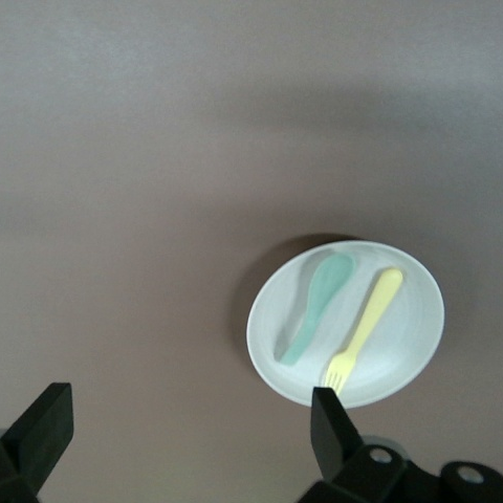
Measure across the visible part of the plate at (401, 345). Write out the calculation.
Physical span ≈ 19.9 cm
Opposite edges: (247, 324), (442, 324)
Span in the image = 442 − 247 = 195 px
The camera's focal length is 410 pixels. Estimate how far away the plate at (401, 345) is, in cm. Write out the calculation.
Distance = focal length × physical span / span in the image = 410 × 19.9 / 195 = 41.8 cm
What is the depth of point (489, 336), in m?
0.443
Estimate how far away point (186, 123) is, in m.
0.358
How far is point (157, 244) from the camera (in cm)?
40.3
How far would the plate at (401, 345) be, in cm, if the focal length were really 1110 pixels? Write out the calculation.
Distance = focal length × physical span / span in the image = 1110 × 19.9 / 195 = 113.3 cm
